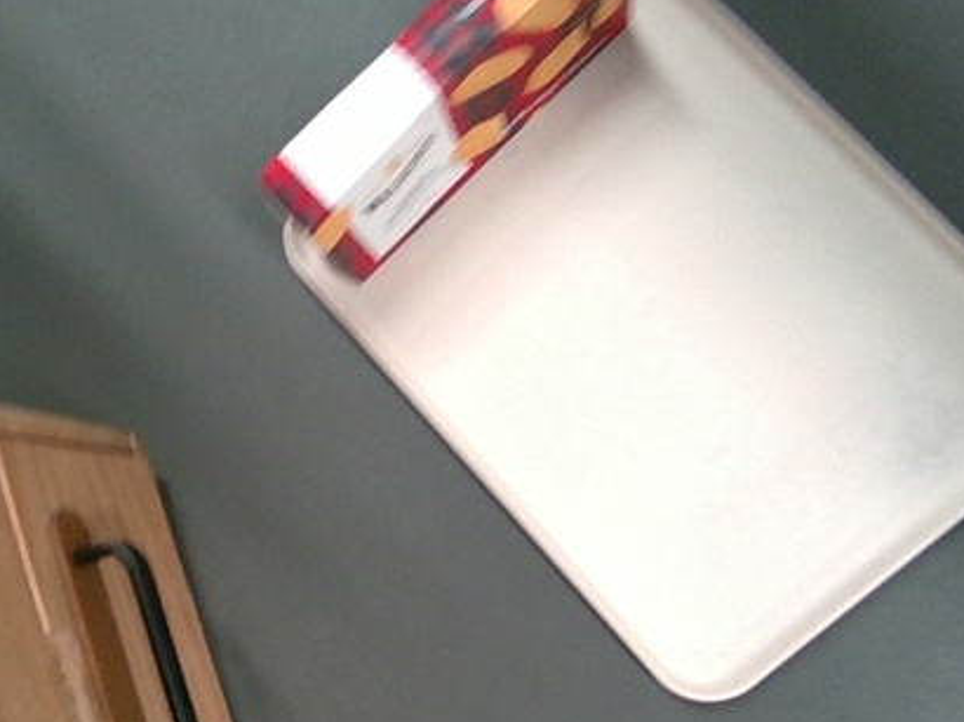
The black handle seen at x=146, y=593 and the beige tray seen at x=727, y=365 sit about 0.33 m from each other.
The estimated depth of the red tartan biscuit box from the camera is 0.42 m.
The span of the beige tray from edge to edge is 0.32 m.
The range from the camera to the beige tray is 0.50 m.
